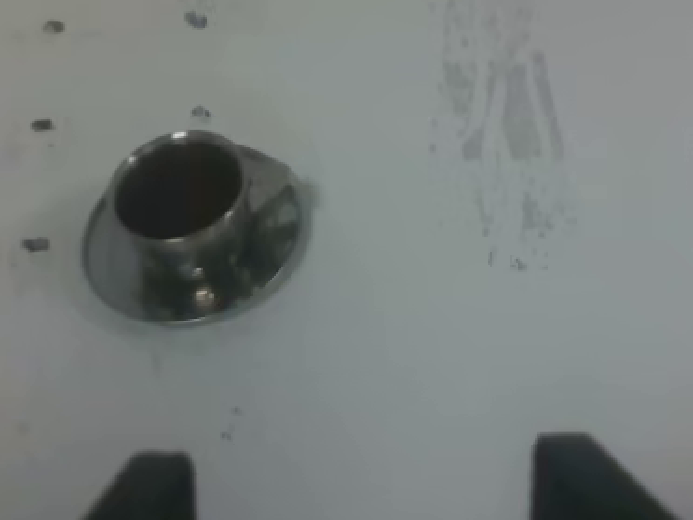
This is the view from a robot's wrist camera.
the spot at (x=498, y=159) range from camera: 47.7 centimetres.
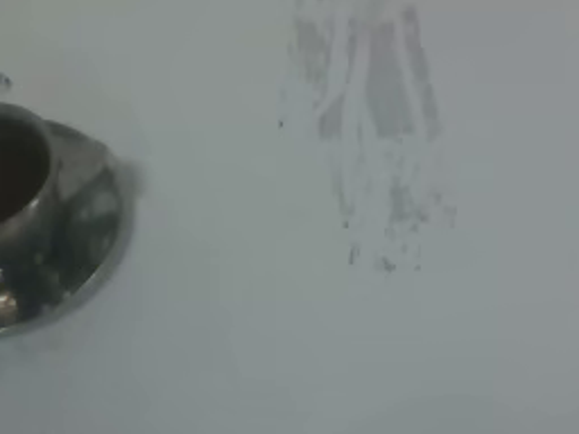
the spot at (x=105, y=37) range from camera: 52.4 centimetres.
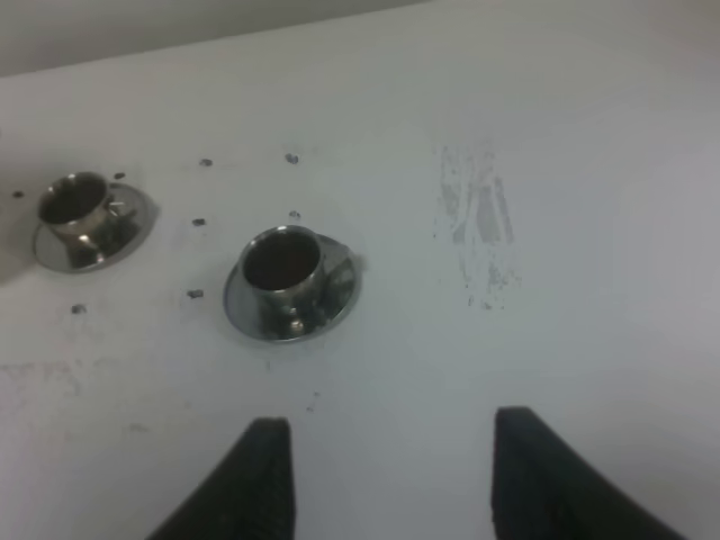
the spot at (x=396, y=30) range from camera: 66.3 centimetres.
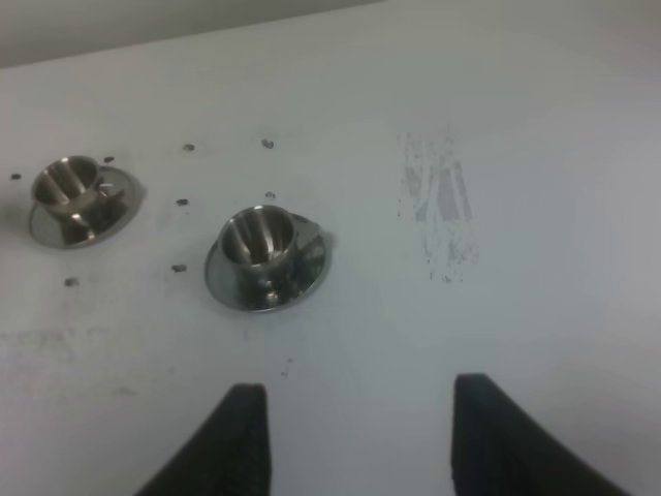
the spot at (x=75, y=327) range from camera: 46.7 centimetres.
